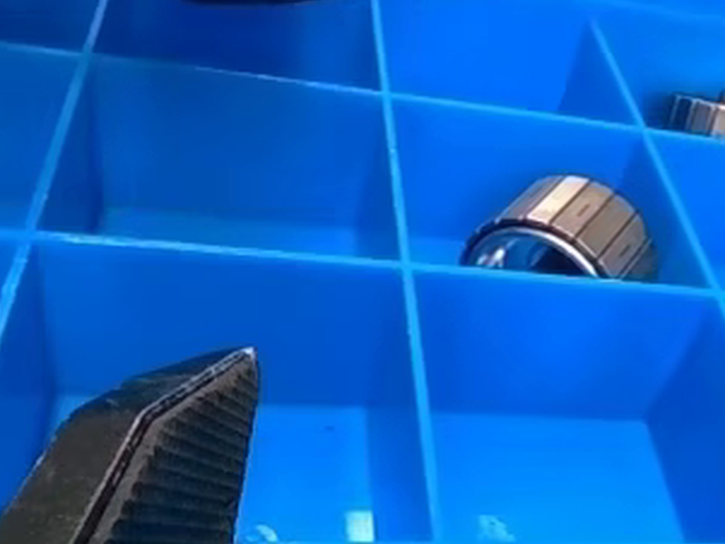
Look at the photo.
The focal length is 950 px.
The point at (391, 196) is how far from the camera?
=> The depth is 16.3 cm.
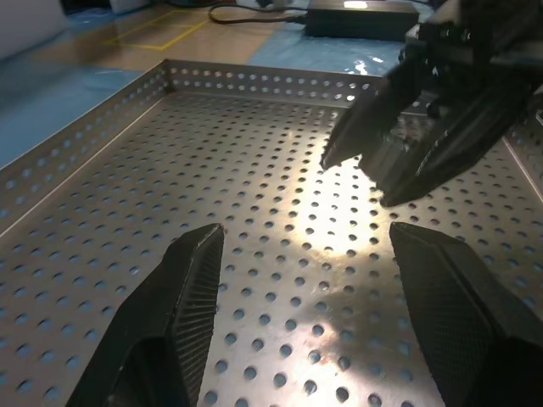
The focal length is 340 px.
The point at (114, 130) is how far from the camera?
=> The depth is 31.5 cm.
